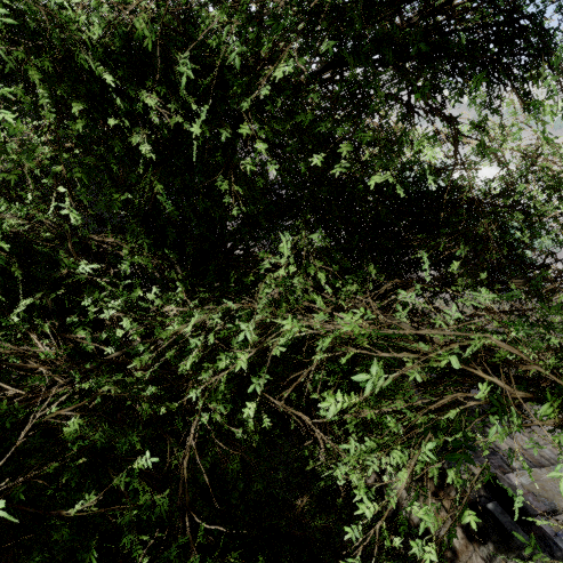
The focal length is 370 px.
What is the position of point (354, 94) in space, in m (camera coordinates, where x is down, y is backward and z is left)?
(-1.25, -2.51, -0.49)

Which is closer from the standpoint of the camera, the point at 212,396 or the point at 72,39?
the point at 72,39

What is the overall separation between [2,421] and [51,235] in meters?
2.76

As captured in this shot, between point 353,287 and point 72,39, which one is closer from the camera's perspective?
point 72,39

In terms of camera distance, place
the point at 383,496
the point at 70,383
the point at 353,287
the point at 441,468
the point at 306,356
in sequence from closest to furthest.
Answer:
the point at 70,383, the point at 353,287, the point at 306,356, the point at 441,468, the point at 383,496

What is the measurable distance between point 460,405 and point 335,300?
1.31m

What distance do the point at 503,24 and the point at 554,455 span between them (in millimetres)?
16337

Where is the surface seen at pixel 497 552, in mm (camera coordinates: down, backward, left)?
(3418, -4389, -2720)

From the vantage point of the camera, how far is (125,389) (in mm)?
3012

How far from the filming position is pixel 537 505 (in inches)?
405

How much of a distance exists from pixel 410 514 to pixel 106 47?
7.05 metres

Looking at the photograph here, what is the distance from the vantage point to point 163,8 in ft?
7.39

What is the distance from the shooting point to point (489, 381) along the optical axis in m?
1.93

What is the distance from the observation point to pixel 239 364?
2479 mm

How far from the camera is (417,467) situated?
1.78 m

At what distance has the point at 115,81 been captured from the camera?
7.94 ft

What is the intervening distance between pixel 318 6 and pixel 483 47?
118cm

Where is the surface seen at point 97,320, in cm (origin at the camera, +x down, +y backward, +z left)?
(49, -449, 224)

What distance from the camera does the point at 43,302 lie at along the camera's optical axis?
155 inches

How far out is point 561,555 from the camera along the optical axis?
425 cm

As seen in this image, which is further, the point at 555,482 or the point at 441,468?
the point at 555,482

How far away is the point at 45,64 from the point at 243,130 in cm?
121

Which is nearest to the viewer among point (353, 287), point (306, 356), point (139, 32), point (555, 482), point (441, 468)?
point (139, 32)
